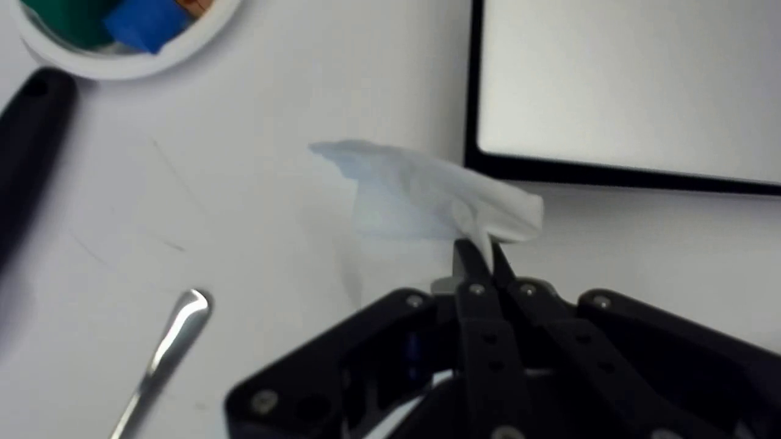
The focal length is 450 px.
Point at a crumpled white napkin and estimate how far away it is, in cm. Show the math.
Pixel: (421, 189)
Opposite edges: (411, 240), (433, 156)
Apparent span = sqrt((433 - 411)^2 + (240 - 156)^2) = 87 px
True span ≈ 3.5 cm
Depth = focal length * true span / apparent span = 450 * 3.5 / 87 = 18.1 cm
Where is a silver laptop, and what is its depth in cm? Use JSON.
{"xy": [634, 79], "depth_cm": 18.9}
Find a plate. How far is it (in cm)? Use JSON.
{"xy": [122, 64], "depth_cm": 24.8}
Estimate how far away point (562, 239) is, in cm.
22.9
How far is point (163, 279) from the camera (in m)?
0.243
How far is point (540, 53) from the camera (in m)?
0.187
